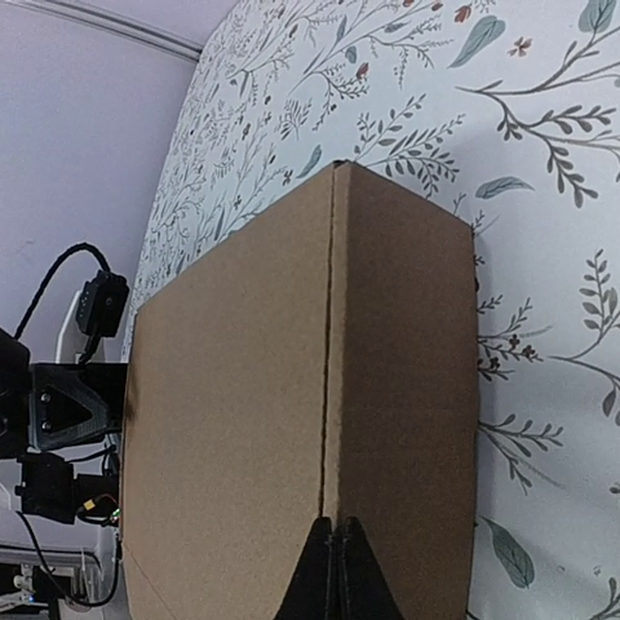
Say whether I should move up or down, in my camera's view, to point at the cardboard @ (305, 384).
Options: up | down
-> up
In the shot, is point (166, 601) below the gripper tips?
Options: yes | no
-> yes
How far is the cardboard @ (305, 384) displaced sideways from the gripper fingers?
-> Left: 0.008 metres
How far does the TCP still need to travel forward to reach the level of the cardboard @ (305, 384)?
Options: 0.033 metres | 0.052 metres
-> 0.033 metres
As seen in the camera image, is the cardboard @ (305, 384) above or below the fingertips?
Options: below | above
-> above
